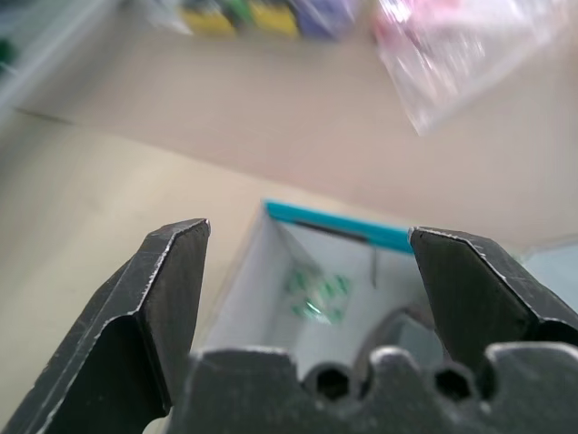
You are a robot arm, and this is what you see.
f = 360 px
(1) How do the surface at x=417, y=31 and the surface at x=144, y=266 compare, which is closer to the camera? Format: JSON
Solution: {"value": "surface at x=144, y=266"}
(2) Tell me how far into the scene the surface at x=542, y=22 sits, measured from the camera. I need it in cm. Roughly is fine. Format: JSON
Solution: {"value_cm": 32}
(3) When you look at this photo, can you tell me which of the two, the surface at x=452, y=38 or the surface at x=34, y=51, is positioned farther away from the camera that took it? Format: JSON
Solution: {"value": "surface at x=34, y=51"}
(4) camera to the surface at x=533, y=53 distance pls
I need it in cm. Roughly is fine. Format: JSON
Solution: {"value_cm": 33}
